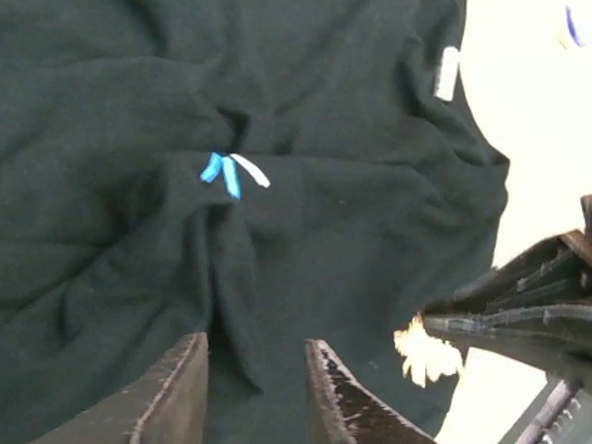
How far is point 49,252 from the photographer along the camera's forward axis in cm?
22.7

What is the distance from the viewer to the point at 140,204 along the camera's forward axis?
8.65 inches

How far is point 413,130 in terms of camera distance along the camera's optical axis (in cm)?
34.5

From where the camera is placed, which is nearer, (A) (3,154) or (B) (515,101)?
(A) (3,154)

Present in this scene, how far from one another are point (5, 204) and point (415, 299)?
0.805ft

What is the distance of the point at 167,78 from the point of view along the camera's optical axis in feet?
0.822

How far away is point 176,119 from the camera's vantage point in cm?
25.3

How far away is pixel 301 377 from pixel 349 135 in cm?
14.1

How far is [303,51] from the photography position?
12.31 inches

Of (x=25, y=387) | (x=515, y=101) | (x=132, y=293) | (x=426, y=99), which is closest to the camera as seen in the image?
(x=25, y=387)

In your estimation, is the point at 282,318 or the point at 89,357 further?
the point at 282,318

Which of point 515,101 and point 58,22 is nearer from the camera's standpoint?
point 58,22

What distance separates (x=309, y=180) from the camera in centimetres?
28.8

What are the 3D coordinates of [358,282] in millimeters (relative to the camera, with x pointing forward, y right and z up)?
(332, 37, -36)

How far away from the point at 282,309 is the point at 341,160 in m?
0.086

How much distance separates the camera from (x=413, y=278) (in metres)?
0.359

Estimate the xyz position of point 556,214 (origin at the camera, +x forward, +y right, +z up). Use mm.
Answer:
(464, 215, 6)

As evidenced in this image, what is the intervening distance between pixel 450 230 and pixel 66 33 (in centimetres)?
25.6

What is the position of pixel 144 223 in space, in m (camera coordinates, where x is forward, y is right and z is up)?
(0.216, -0.059, -0.001)

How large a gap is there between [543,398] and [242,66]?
362 millimetres

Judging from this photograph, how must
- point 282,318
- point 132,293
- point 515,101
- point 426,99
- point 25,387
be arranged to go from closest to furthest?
point 25,387 < point 132,293 < point 282,318 < point 426,99 < point 515,101

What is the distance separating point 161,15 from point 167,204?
0.095 metres

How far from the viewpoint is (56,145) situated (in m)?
0.234
